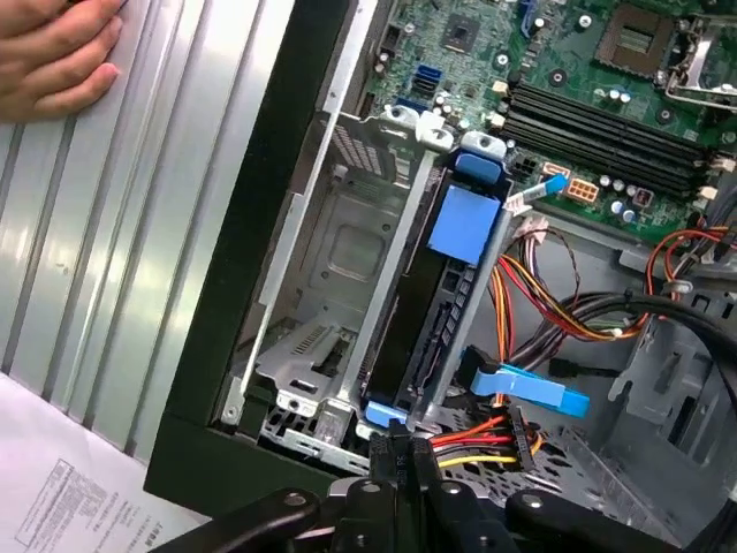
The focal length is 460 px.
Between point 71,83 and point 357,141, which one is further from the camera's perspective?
point 71,83

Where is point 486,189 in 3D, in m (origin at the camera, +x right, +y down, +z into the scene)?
(0.048, -0.038, 0.184)

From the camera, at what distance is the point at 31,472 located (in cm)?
37.0

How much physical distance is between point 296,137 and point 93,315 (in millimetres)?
285

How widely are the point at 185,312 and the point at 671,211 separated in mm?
359

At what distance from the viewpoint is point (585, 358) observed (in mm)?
332

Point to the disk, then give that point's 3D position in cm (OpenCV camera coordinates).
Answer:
[443, 311], at (3.1, 1.2, 18.7)

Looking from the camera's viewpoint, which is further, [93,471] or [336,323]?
[93,471]

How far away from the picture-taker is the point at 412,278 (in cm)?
18.6

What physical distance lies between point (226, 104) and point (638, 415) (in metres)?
0.352

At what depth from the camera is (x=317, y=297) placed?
0.343 metres

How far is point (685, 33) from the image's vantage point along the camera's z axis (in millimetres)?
295

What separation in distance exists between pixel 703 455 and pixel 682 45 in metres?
0.271

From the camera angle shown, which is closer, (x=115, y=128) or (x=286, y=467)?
(x=286, y=467)

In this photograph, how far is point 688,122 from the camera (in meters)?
0.301

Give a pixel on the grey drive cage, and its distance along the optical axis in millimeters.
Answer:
(335, 259), 341 millimeters

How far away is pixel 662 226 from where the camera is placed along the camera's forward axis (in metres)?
0.307

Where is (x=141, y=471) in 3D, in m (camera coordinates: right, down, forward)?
(-0.184, 0.153, 0.363)

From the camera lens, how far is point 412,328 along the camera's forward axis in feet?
0.618
